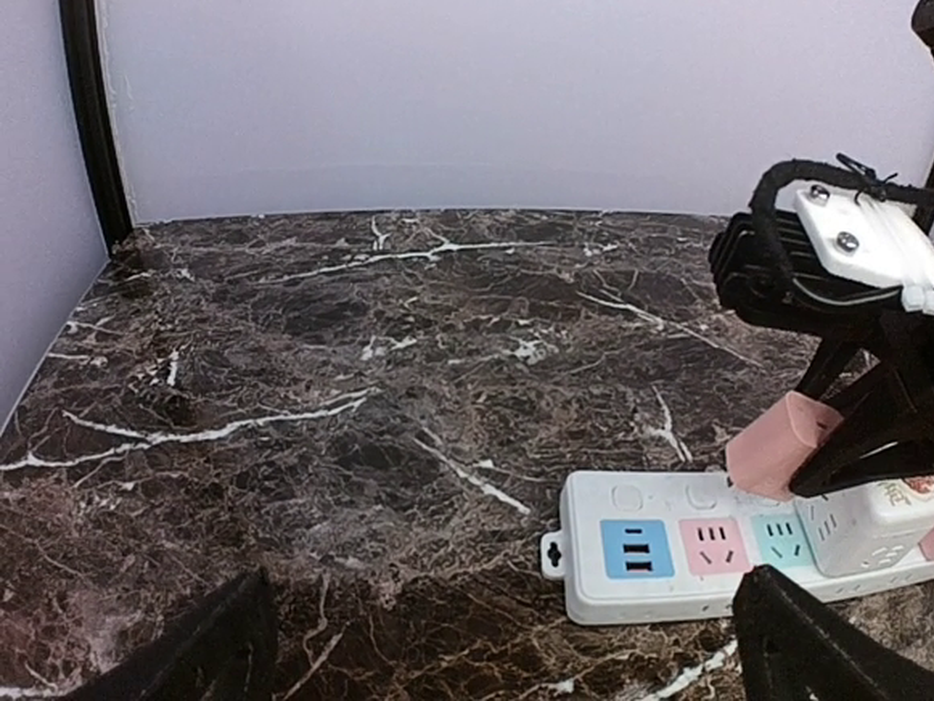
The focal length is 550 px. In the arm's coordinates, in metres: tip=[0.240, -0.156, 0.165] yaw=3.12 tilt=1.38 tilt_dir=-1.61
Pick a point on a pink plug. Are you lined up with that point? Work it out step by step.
Pink plug: pixel (780, 439)
Where the gripper would land, going straight down: below the picture
Error right in the picture ≈ 0.115 m
Error up in the picture ≈ 0.092 m
Picture right, in the arm's axes = (cos(yaw), sin(yaw)) = (cos(3.12), sin(3.12)) = (-1.000, 0.022)
Picture up, in the arm's axes = (-sin(yaw), cos(yaw)) = (-0.022, -1.000)
Move = error right * picture right + error up * picture up = 0.115 * (-1.000, 0.022) + 0.092 * (-0.022, -1.000) = (-0.117, -0.089) m
New position = tip + move = (0.240, -0.156) + (-0.117, -0.089) = (0.123, -0.245) m
Distance to move = sqrt((-0.117)^2 + (-0.089)^2) = 0.147 m
Lined up (within 0.02 m)? 0.147 >= 0.02, so no
